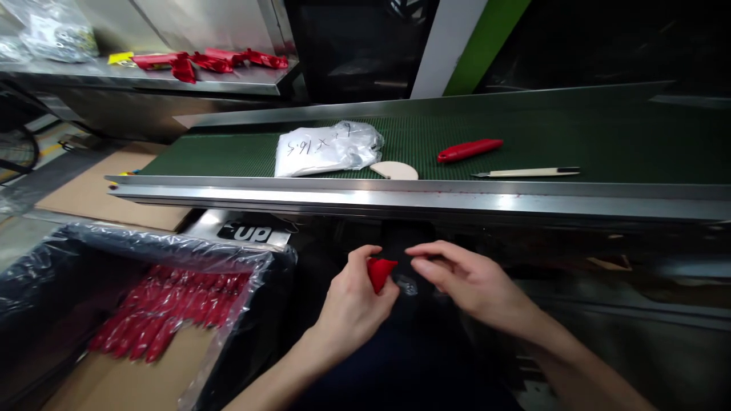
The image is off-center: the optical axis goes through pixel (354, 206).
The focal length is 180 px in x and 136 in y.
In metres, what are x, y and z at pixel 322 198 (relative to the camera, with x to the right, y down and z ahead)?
(-0.059, -0.019, 0.331)

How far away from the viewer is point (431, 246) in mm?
202

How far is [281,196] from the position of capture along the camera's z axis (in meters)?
0.348

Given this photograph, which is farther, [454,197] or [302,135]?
[302,135]

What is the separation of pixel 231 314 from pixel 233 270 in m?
0.098

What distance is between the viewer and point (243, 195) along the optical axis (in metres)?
0.361

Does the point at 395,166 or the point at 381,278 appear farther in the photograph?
the point at 395,166

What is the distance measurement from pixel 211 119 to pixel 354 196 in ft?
2.036

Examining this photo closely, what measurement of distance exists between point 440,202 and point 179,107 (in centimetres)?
90.5

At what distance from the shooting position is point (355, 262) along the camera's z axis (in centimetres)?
20.2

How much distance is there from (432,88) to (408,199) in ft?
1.404

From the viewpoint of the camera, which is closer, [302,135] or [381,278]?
[381,278]

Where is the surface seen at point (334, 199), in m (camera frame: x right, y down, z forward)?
(-0.037, -0.018, 0.329)

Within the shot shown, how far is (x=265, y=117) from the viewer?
55.0 cm

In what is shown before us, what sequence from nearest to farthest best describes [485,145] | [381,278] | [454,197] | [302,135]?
[381,278]
[454,197]
[485,145]
[302,135]

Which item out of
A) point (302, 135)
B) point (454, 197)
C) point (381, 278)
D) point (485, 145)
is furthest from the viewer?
point (302, 135)

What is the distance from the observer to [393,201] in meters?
0.313

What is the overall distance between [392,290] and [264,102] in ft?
2.304

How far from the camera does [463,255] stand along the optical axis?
0.590 feet

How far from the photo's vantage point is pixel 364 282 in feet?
0.627

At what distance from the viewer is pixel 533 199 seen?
0.272 meters

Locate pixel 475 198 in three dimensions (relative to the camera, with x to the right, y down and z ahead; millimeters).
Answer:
(191, -18, 287)

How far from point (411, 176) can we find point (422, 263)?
20.4 cm
